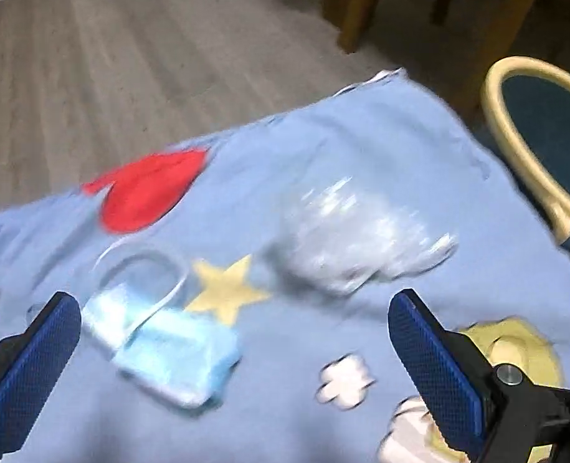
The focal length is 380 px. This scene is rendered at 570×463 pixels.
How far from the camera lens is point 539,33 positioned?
0.739 meters

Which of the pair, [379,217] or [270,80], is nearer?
[379,217]

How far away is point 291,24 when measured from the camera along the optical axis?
2.654ft

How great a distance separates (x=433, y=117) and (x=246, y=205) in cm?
18.8

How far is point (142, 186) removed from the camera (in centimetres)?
24.2

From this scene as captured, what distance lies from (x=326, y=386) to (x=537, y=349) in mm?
156

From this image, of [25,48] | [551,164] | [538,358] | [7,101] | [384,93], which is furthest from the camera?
[25,48]

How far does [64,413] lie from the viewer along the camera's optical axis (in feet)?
0.564

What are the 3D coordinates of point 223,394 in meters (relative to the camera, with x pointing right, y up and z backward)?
(-0.031, -0.090, -0.196)

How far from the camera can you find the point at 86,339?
195 mm

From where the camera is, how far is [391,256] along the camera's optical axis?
22.5 cm

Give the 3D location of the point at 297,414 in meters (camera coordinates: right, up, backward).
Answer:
(0.009, -0.101, -0.195)

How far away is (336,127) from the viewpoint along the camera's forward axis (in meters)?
0.299

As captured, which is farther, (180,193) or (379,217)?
(180,193)

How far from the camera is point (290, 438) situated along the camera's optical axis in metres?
0.187

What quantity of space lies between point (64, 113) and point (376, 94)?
57.3cm

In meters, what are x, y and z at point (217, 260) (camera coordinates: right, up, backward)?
(-0.040, -0.018, -0.230)

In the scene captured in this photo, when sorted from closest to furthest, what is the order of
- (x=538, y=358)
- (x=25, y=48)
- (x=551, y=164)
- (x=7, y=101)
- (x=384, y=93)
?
(x=538, y=358)
(x=384, y=93)
(x=551, y=164)
(x=7, y=101)
(x=25, y=48)

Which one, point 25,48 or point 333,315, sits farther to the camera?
point 25,48

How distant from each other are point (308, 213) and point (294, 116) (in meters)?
0.135

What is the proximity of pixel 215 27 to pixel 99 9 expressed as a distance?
0.360 meters

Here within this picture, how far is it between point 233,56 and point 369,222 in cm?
63.2

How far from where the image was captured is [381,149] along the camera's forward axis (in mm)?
292
